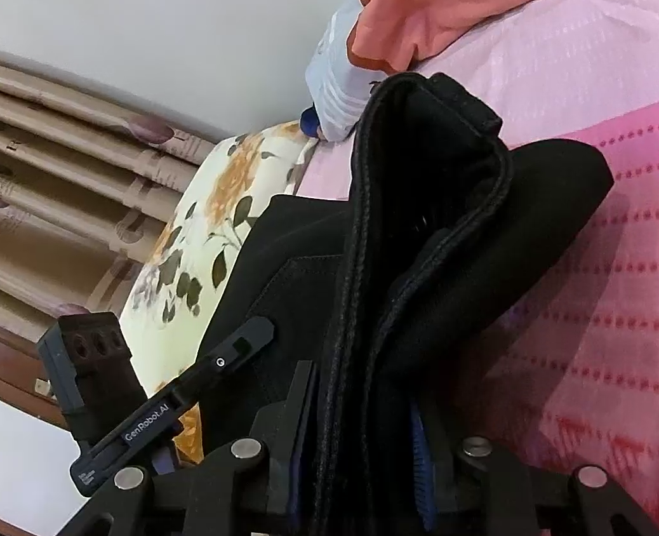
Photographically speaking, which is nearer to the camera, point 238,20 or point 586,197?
point 586,197

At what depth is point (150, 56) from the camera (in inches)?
27.23

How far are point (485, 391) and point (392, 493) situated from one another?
81 millimetres

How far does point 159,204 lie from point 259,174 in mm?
530

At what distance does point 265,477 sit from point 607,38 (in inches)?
9.32

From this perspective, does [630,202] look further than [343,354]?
Yes

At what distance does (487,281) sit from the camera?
0.288ft

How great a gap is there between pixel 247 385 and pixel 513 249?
173mm

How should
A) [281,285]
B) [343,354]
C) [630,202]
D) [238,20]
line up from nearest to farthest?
[343,354] < [630,202] < [281,285] < [238,20]

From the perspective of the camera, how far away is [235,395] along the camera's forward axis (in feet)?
0.70

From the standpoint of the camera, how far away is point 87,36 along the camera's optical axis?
2.072ft

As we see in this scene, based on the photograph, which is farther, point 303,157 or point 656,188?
point 303,157

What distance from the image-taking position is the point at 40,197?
850 millimetres

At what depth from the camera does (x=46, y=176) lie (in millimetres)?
869

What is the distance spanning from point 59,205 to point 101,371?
0.92m

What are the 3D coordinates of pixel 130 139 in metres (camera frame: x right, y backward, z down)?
(-0.565, -0.933, -0.357)

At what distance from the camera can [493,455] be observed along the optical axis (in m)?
0.07

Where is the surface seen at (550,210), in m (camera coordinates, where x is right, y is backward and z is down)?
(0.059, -0.089, -0.015)

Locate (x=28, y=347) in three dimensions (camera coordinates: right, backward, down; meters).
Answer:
(-0.936, -0.900, 0.245)

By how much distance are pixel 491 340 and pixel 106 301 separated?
1.10 metres

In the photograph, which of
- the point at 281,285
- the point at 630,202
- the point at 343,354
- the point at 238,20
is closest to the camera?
the point at 343,354

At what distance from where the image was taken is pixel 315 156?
585mm

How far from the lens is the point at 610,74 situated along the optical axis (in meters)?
0.13
